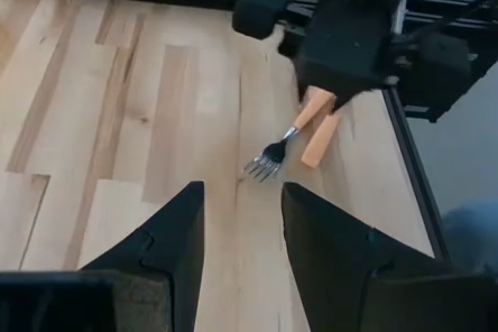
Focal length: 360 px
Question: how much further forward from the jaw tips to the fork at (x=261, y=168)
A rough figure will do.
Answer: 24 centimeters

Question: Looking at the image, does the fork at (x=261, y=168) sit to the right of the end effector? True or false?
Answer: true

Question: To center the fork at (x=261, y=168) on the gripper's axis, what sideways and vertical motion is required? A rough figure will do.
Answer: right by 4 centimeters / down by 10 centimeters

